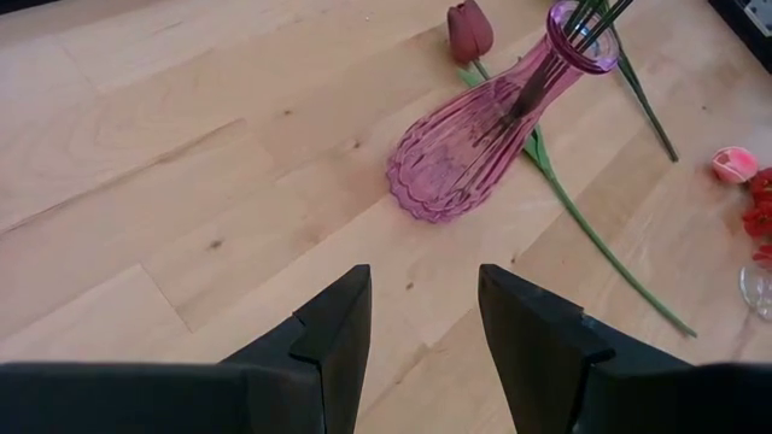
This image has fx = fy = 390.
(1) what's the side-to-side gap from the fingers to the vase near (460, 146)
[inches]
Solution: Right: 1.2 in.
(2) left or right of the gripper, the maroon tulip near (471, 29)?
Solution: Right.
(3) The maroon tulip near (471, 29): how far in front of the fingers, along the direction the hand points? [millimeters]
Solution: 256 mm.
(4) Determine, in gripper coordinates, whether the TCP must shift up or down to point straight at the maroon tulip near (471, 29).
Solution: Up.
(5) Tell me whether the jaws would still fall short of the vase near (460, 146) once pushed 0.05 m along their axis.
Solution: Yep.
